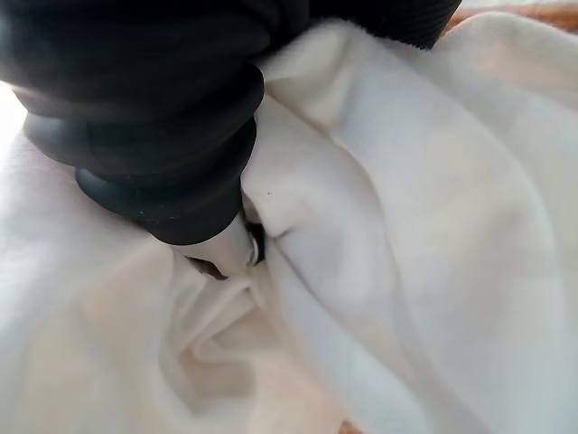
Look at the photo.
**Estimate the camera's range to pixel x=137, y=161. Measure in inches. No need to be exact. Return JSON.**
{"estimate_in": 3}

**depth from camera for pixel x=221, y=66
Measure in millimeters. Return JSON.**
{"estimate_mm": 65}

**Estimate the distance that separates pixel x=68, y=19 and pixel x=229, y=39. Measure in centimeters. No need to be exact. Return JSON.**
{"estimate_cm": 3}

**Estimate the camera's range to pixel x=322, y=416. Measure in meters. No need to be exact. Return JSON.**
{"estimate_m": 0.12}

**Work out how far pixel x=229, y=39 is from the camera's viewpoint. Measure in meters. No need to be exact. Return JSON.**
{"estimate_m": 0.06}

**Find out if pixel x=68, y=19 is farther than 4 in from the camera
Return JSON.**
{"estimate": false}

